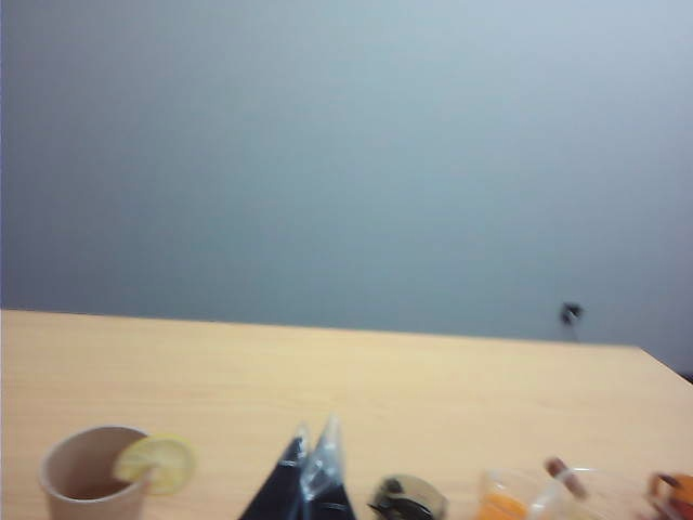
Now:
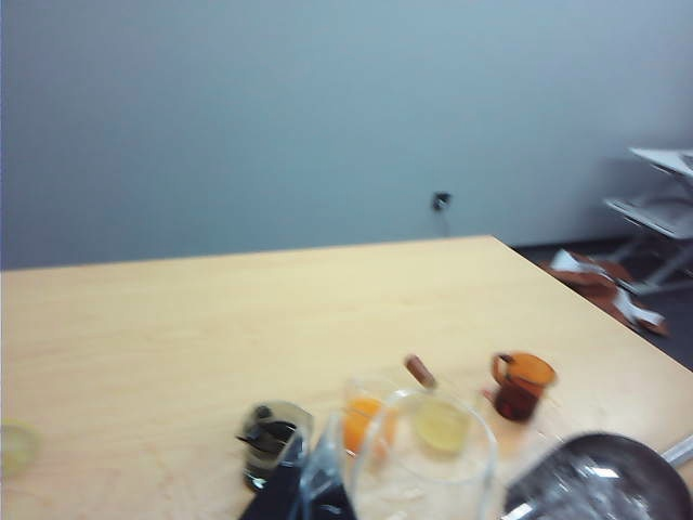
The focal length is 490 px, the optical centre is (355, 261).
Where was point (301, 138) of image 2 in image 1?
[429, 237]
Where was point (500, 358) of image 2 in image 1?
[661, 478]
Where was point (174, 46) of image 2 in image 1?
[326, 151]
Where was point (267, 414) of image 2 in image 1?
[398, 489]
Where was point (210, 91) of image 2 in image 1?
[351, 190]
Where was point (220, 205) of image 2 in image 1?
[345, 294]
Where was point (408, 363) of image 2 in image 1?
[551, 466]
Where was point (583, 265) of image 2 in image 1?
out of view
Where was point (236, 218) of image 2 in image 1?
[358, 308]
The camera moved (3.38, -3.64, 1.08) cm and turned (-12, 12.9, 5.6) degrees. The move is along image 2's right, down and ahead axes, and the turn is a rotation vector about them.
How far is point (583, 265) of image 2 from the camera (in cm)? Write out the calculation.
In image 1: out of view, so can't triangulate
Depth by eye: about 277.8 cm
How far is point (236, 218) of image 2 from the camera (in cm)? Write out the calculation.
In image 1: (358, 308)
Lens distortion: small
With the camera's turn undone = (358, 308) rotated by (12, -12.9, -5.6) degrees = (245, 210)
Shift in x = 245 - 236 = 9 px, too small to triangulate
Depth by eye: about 198.6 cm
